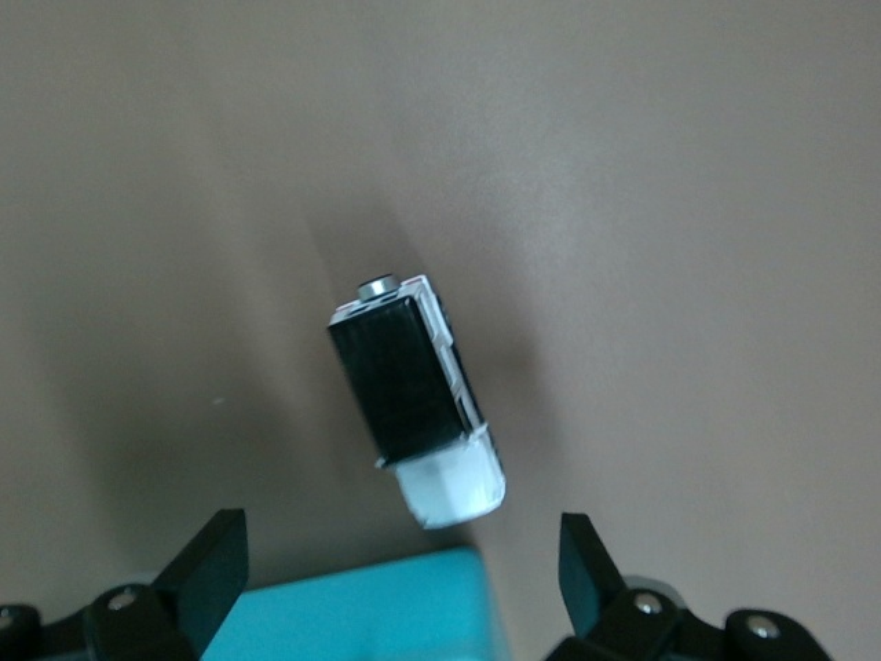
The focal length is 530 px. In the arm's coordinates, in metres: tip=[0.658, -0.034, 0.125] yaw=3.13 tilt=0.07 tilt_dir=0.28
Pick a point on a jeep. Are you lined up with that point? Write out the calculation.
Jeep: pixel (415, 400)
Spot straight below the gripper: (428, 448)
Offset right in the picture ≈ -0.005 m
Offset up in the picture ≈ 0.022 m
Picture right, in the arm's axes = (cos(yaw), sin(yaw)) = (cos(3.13), sin(3.13)) = (-1.000, 0.012)
Picture up, in the arm's axes = (-sin(yaw), cos(yaw)) = (-0.012, -1.000)
Move = offset right × picture right + offset up × picture up = -0.005 × (-1.000, 0.012) + 0.022 × (-0.012, -1.000) = (0.005, -0.022) m
New position = tip + move = (0.658, -0.034) + (0.005, -0.022) = (0.663, -0.056) m
Distance to move = √(0.005² + (-0.022)²) = 0.023 m
Lined up (within 0.02 m)? 0.023 ≥ 0.02, so no
